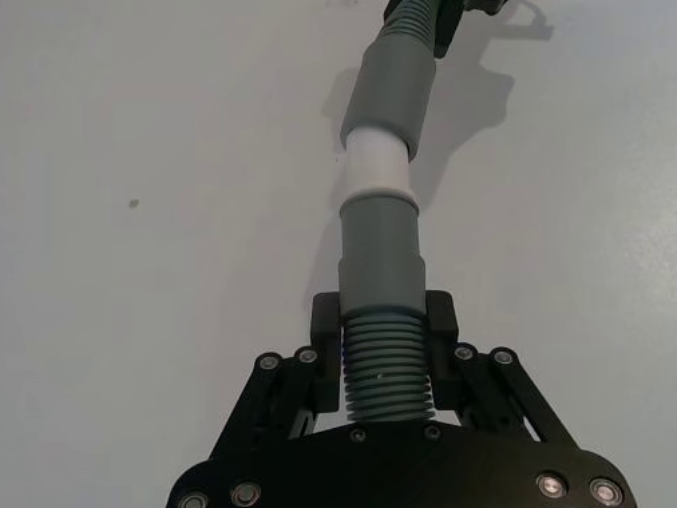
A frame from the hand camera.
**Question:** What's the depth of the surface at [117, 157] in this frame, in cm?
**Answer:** 33.0 cm

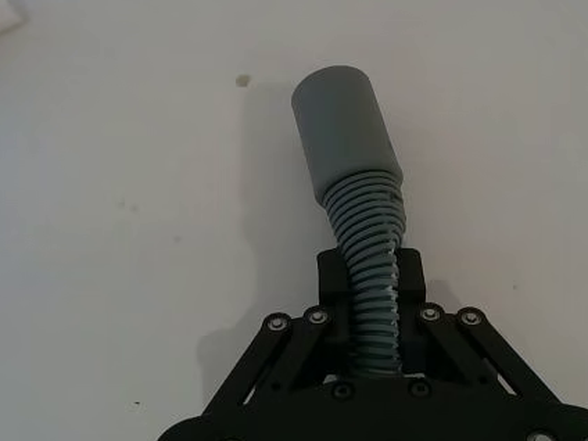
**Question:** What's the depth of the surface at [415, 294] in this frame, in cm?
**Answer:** 15.5 cm

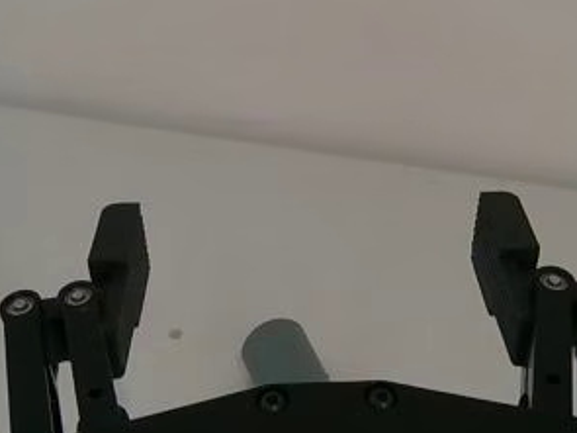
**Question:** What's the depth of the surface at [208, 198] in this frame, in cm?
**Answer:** 42.2 cm

